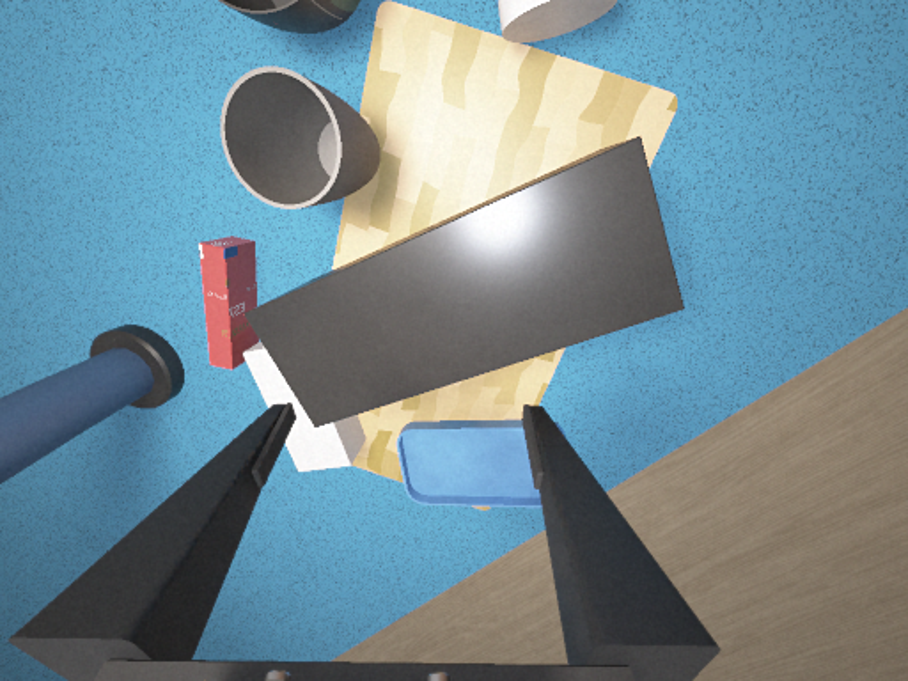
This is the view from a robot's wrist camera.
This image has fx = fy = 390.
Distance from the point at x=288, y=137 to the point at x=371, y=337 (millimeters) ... 156 mm
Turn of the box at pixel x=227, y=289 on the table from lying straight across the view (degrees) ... 80 degrees
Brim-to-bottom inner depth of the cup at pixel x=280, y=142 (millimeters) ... 96 mm
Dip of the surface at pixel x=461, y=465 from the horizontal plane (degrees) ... 0 degrees
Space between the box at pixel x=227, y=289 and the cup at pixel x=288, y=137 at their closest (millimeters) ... 85 mm
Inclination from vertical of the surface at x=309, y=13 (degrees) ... 3 degrees
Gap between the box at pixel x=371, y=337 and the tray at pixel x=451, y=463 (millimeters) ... 71 mm
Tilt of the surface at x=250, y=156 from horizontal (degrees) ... 89 degrees
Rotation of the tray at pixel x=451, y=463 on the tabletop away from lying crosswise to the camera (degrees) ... 6 degrees
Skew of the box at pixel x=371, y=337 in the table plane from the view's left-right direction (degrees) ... 24 degrees
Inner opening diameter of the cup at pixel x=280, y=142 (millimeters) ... 66 mm
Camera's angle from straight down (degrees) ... 24 degrees
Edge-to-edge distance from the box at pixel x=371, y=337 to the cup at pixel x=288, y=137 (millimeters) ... 40 mm
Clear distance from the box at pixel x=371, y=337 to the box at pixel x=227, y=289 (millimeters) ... 56 mm
